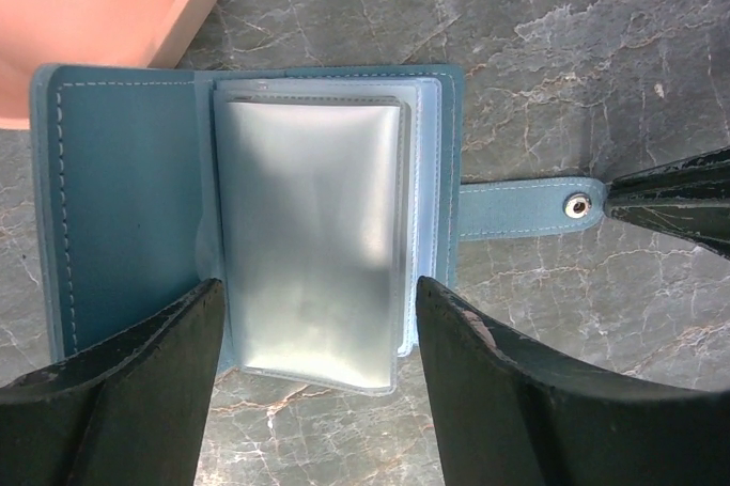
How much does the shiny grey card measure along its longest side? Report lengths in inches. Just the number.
3.6

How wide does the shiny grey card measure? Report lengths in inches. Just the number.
2.2

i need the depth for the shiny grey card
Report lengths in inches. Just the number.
5.2

